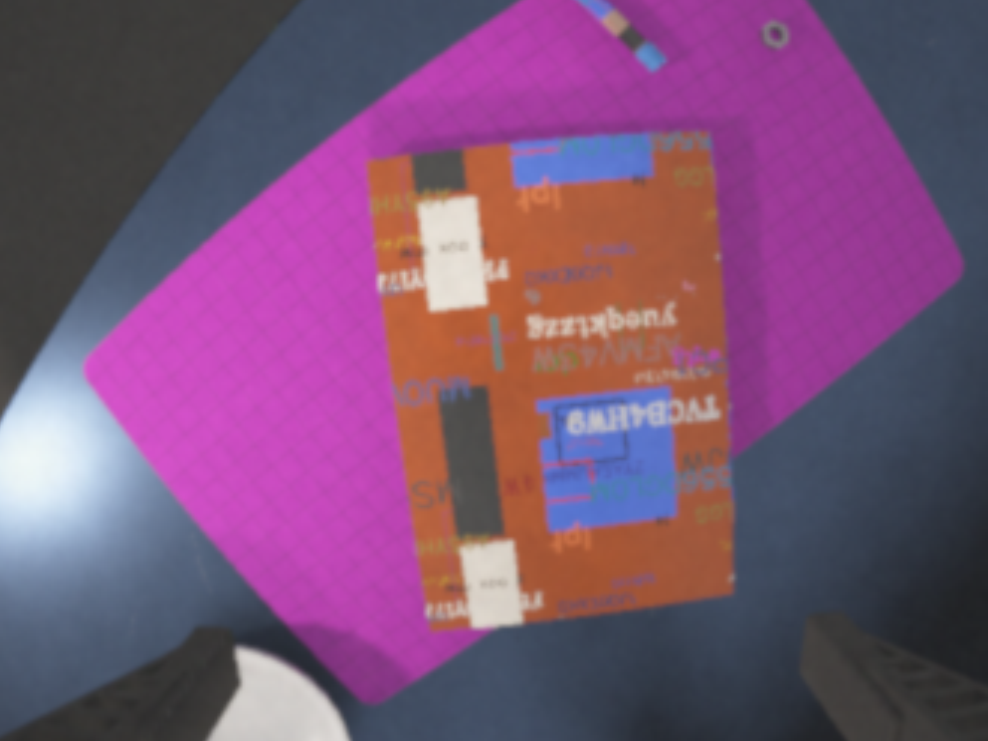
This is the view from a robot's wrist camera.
Where's the book relative to the claw, left or right? Use a full sentence.
Answer: Relative to the gripper, the book is on the right.
lateral/vertical alignment correction for the point at (252, 688)
(Unit: cm) No need to be exact. Use a full sentence.
Answer: To point right at the point at (252, 688), I need to shift 15 cm left and 16 cm down.
State the up/down offset of the point at (302, 727) from the gripper's pointing line in the gripper frame. (Unit: cm) No need to be exact. Use a full sentence.
Answer: In the tool frame, the up-or-down offset from the tool line to the point at (302, 727) is 19 cm down.
Which way is the point at (302, 727) from the fingertips, left or right, and how far, in cm? No need to be exact. Use a full sentence.
Answer: With respect to the gripper tips, the lateral displacement of the point at (302, 727) is 13 cm left.
Would you say the end effector should go up or down, in its camera view, to point directly at the book? Use a full sentence.
Answer: In the wrist camera image, pointing straight at the book requires the gripper to move up.
how far do the fingers have to go forward to get to the book
(Unit: cm) No need to be exact. Use a full sentence.
Answer: Along the gripper's pointing direction, the book lies ahead of the fingertips by 24 cm.
